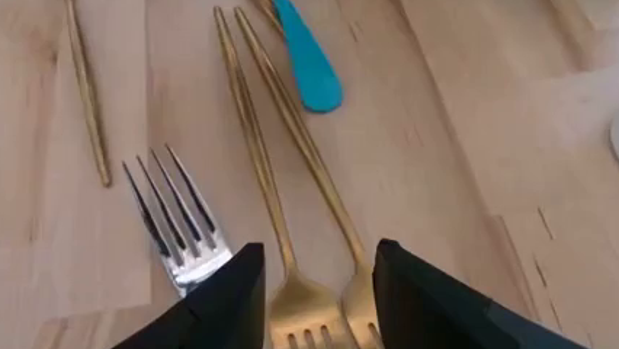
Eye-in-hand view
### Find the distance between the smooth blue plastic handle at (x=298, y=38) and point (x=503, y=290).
It's about 14.8 cm.

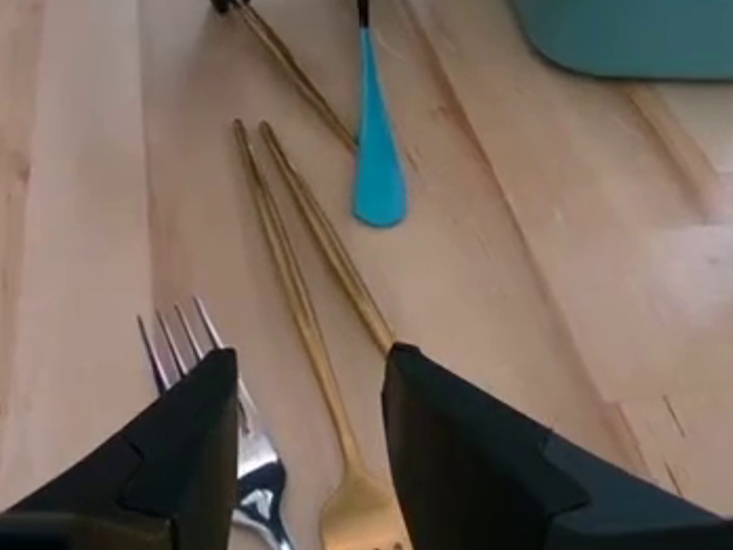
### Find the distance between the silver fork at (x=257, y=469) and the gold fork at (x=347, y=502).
It's about 2.7 cm.

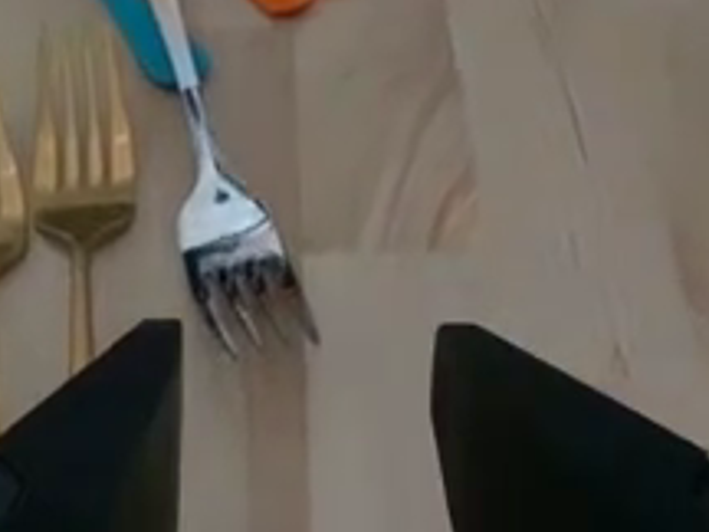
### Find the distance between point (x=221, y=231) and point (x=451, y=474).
It's about 17.2 cm.

